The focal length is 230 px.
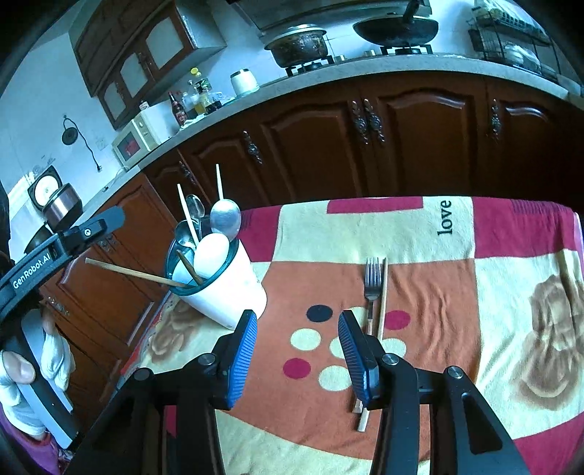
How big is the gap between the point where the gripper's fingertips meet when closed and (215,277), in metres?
0.15

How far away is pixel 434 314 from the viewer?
9.17 inches

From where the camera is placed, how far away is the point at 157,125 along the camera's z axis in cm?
102.8

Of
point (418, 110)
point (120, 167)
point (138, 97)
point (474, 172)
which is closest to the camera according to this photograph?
point (418, 110)

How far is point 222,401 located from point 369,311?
0.24 m

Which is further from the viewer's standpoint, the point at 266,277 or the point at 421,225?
the point at 266,277

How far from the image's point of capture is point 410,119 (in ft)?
1.62

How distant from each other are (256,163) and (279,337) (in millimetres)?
705

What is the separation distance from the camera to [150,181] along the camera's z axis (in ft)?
3.48

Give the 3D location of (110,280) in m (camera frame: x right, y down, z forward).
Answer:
(-0.968, 0.106, 0.897)

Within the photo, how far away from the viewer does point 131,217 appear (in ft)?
3.26

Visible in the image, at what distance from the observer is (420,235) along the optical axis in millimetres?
294

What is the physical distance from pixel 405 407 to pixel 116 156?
78.19 inches

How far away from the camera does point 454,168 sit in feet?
1.77

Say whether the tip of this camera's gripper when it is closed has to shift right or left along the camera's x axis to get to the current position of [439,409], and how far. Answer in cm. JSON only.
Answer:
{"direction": "right", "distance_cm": 5.0}

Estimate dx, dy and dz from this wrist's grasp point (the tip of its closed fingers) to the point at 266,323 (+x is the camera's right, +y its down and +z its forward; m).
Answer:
(-0.041, 0.057, 0.189)

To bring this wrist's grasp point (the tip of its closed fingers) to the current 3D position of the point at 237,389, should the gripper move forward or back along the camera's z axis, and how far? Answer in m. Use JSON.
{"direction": "back", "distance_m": 0.058}

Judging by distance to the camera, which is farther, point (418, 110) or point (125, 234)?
point (125, 234)

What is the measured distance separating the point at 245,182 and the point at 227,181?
0.301 feet

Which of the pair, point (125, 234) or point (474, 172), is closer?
point (474, 172)

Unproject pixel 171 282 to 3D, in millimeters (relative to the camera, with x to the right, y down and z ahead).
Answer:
(-157, 29, 258)

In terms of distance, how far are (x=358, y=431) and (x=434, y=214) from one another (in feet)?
0.99

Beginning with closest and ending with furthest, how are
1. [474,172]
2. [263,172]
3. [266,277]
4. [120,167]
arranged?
[266,277]
[474,172]
[263,172]
[120,167]

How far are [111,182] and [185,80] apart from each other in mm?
906

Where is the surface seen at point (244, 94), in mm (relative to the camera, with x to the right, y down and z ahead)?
(-201, -674, 720)

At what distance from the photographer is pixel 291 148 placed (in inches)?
28.02

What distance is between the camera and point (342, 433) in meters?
0.18
